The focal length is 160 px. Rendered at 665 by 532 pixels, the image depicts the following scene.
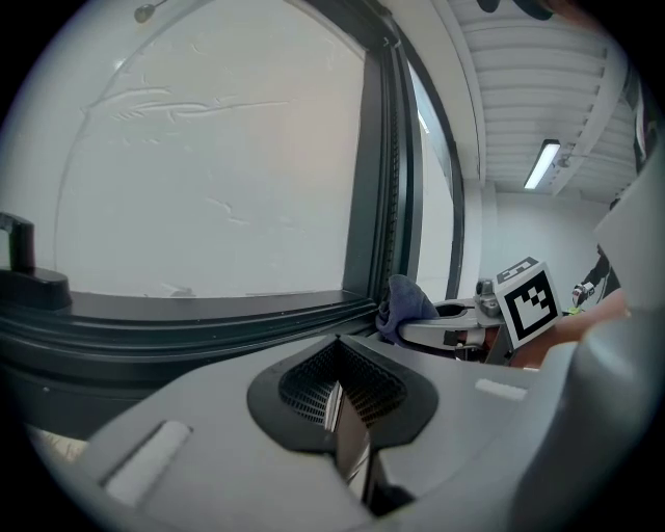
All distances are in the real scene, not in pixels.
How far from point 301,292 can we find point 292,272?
3.4 centimetres

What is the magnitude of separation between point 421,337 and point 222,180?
0.287 meters

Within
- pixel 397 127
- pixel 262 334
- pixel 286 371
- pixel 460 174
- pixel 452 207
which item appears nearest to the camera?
pixel 286 371

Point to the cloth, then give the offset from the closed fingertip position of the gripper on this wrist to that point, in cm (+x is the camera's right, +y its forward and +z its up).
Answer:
(408, 302), offset (8.4, 6.8, 0.3)

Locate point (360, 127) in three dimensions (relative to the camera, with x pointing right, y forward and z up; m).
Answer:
(0.055, 0.272, 0.287)

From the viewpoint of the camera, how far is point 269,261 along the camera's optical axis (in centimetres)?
18.6

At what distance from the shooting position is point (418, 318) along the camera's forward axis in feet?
0.599

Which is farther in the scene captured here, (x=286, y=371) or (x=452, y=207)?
(x=452, y=207)

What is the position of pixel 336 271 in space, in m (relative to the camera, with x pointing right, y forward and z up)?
(0.004, 0.269, -0.017)

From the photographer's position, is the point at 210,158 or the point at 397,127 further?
the point at 397,127

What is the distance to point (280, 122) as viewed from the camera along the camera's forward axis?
16.5 cm

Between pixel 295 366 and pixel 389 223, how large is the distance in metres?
0.226

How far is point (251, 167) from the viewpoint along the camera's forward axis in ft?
0.509

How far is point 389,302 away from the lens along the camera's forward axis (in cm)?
19.1

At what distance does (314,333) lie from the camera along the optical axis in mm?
151

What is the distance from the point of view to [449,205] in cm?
122.7

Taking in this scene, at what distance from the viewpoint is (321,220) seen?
23.6cm

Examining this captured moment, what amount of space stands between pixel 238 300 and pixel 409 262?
254 mm
